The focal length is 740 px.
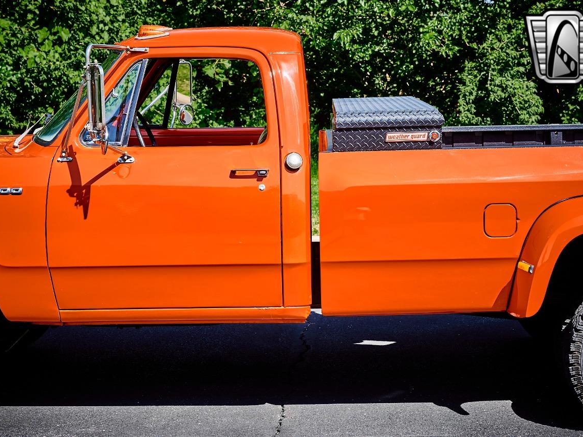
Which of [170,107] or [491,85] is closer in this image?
[170,107]

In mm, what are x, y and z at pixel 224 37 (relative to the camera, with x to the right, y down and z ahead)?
(-350, -951, 3876)

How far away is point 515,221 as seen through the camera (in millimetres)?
3680

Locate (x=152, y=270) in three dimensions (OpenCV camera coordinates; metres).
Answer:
(-0.71, 0.27, 3.76)

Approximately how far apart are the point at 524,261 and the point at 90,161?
2.25 m

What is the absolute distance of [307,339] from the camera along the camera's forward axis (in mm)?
5434

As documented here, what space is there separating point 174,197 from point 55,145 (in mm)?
718

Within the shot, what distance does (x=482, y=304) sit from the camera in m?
3.82

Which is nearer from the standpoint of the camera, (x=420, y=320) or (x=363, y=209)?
(x=363, y=209)

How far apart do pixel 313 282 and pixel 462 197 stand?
907 millimetres

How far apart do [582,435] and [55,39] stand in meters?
8.24

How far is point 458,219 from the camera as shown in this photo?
12.1ft

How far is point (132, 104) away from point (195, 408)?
1.74 metres

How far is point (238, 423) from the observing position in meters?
3.99

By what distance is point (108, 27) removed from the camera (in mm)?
9637

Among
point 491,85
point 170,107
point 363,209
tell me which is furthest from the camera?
point 491,85

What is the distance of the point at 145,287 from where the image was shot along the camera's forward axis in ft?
12.4

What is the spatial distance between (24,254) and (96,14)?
6.60m

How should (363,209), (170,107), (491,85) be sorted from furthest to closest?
(491,85)
(170,107)
(363,209)

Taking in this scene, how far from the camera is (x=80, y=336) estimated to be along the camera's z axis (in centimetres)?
552

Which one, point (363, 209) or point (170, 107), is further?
point (170, 107)

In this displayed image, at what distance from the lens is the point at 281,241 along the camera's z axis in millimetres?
3738

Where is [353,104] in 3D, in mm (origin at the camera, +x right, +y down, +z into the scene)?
(357, -661, 4286)
